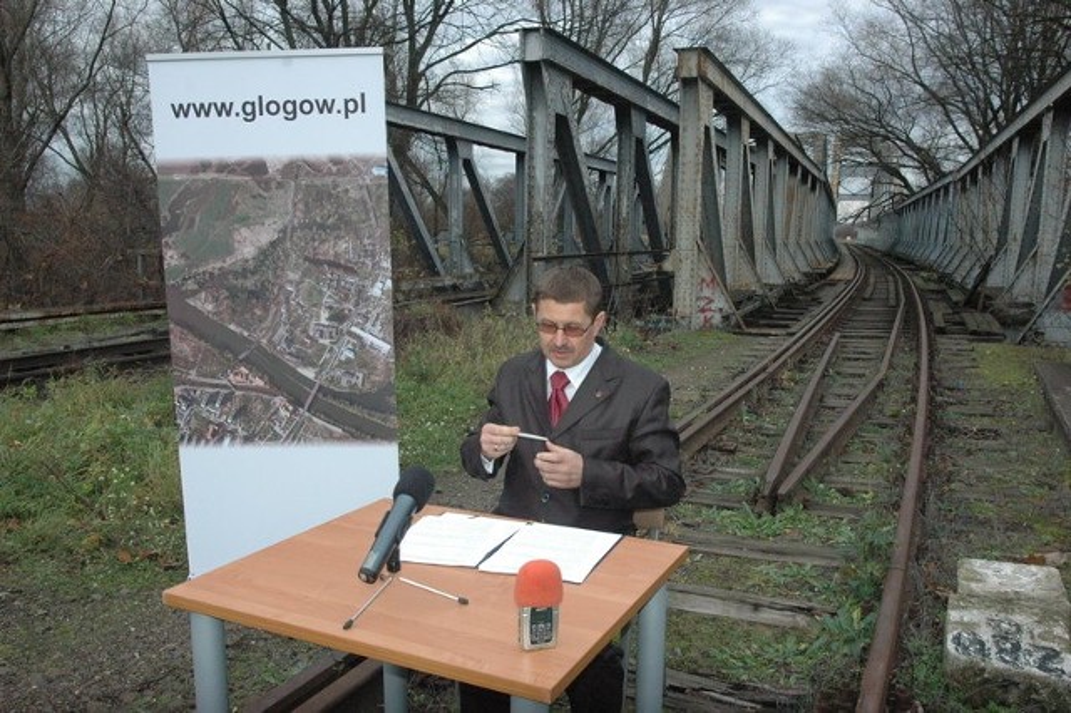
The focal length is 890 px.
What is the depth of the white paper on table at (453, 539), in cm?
235.7
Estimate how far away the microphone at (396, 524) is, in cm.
193.4
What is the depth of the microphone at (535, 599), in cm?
169.5
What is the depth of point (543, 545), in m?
2.26
